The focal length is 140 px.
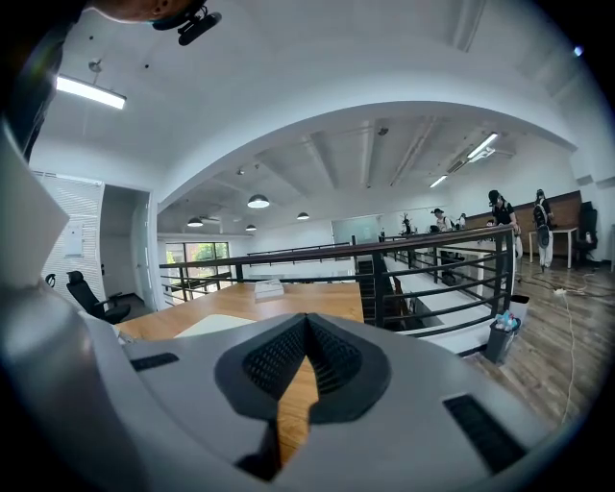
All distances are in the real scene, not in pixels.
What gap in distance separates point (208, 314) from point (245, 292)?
34.3cm

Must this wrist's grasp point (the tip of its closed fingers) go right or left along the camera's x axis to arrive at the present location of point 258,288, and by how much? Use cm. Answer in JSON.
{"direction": "left", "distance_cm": 29.7}

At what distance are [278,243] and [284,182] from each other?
11.381ft

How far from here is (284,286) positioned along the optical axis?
980 mm

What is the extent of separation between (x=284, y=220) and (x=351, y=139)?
198.47 inches

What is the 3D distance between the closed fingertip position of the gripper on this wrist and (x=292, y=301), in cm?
67.1

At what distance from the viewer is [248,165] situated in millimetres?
3825

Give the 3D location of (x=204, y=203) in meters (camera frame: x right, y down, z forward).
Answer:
(-4.455, -1.727, 5.416)

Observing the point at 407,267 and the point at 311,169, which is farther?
the point at 311,169

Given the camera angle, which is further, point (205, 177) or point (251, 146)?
point (205, 177)

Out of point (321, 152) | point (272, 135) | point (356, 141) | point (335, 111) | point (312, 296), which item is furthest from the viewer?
point (321, 152)

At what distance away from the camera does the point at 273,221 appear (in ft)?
25.11

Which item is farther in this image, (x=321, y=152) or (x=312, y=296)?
(x=321, y=152)

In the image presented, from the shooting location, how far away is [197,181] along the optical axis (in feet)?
5.67

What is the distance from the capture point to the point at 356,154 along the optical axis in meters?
4.01

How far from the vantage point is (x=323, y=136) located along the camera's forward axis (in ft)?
10.54

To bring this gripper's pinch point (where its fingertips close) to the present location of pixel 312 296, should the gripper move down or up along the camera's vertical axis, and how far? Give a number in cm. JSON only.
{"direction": "down", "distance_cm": 24.0}

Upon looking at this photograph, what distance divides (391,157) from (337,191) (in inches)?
121.44

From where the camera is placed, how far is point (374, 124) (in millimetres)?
2629

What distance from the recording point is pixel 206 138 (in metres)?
1.56

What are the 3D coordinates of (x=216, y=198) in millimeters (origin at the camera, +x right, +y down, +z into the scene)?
(-3817, -1889, 5426)

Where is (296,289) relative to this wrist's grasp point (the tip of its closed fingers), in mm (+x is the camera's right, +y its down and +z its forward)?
(-60, 245, 791)

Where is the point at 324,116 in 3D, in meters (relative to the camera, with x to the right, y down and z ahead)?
(0.156, -1.131, 1.052)

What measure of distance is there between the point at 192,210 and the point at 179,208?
22.44 inches

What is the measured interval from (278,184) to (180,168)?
3843 millimetres

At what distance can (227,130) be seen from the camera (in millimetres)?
1407

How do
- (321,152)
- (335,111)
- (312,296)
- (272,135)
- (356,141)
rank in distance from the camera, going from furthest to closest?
1. (321,152)
2. (356,141)
3. (272,135)
4. (335,111)
5. (312,296)
